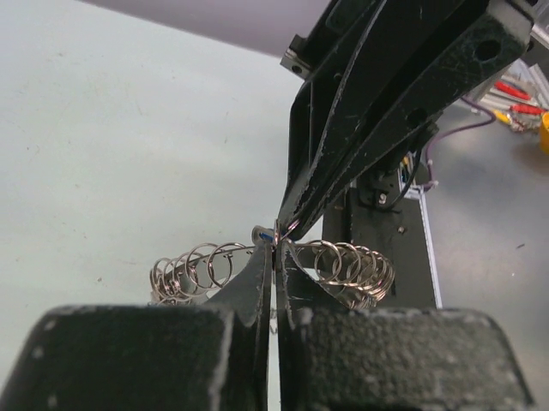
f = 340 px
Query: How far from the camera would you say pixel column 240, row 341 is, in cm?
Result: 4.5
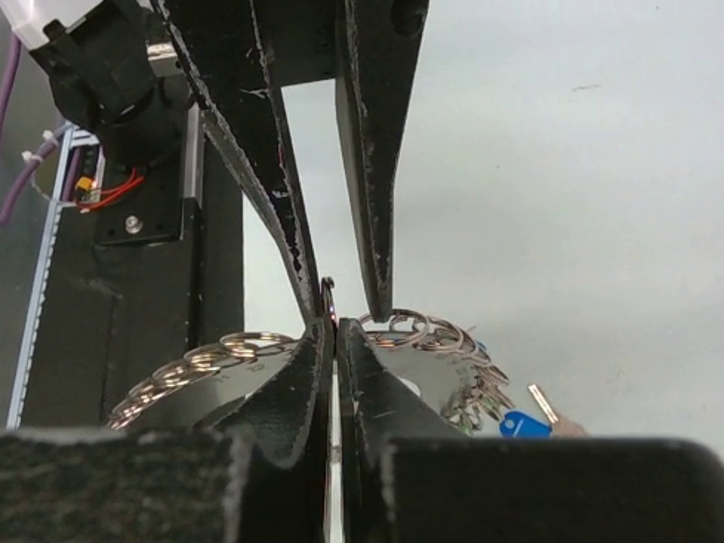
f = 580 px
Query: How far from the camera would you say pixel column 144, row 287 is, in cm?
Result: 44.1
